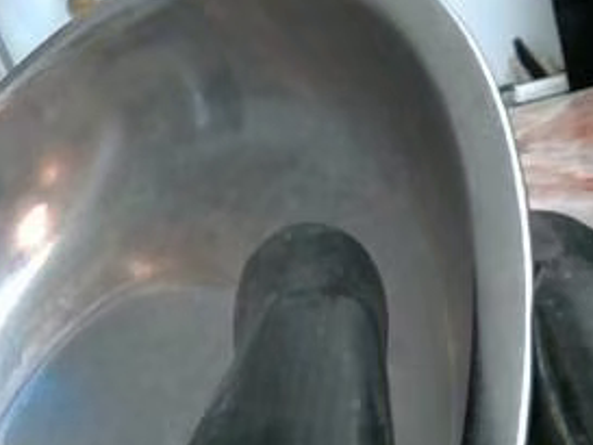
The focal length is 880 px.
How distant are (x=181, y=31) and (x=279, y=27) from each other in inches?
1.08

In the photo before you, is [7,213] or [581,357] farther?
[7,213]

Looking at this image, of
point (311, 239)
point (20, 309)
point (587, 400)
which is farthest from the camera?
point (20, 309)

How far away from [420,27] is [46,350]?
12.3cm

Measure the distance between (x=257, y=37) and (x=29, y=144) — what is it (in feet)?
0.225

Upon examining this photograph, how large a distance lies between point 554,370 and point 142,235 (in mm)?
128

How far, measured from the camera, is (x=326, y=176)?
0.473ft

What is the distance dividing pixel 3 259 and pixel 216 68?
0.241 feet

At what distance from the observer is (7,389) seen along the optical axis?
0.196 metres

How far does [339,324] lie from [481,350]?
0.039 ft

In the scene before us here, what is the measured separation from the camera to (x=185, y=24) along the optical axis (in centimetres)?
16.7

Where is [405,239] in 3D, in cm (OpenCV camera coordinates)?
(1.5, 0.3, 11.9)

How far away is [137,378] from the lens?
17.1cm

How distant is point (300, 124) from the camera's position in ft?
0.498

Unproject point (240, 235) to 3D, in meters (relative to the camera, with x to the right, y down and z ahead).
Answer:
(-0.010, 0.003, 0.163)

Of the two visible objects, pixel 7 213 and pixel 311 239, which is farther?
pixel 7 213

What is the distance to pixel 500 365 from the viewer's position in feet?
0.227

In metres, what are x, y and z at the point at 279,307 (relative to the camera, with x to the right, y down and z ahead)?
(-0.001, 0.007, 0.076)

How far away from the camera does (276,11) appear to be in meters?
0.147

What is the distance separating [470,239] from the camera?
0.081 metres

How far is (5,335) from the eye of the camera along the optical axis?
0.657 ft

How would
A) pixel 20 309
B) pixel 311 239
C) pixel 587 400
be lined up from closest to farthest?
pixel 587 400, pixel 311 239, pixel 20 309
